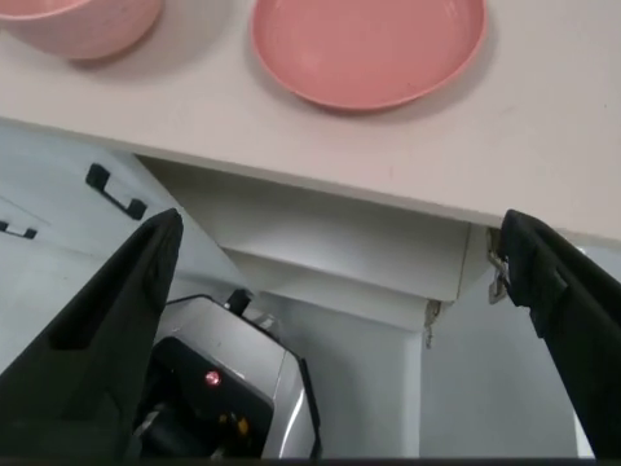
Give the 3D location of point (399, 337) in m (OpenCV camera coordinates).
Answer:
(0.197, 0.233, 0.940)

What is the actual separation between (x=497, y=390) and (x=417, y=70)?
287 millimetres

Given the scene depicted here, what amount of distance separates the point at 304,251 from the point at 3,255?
3.448ft

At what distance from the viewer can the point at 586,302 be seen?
0.08m

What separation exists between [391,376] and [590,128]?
773 mm

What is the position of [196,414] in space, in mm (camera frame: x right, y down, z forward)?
(-206, 327, 757)

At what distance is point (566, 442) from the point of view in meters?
0.24

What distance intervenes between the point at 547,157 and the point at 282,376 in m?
0.61

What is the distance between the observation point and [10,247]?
3.992ft

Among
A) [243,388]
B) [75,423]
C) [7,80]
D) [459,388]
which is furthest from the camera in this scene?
[243,388]

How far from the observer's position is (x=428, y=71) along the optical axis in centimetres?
28.1

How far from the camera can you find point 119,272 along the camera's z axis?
0.09 metres

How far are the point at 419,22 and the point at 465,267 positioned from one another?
0.37 metres

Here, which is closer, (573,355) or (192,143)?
(573,355)

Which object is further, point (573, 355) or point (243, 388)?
point (243, 388)

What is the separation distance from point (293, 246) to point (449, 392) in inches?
12.16

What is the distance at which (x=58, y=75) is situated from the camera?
0.33 meters

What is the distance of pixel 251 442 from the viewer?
0.74 meters

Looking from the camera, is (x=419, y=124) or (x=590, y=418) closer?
(x=590, y=418)

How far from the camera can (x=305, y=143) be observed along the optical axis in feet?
0.90

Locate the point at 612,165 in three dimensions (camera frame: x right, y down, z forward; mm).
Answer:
(175, -39, 240)

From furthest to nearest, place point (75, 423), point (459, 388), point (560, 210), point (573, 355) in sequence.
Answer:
point (459, 388) → point (560, 210) → point (573, 355) → point (75, 423)

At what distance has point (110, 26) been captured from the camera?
0.29m
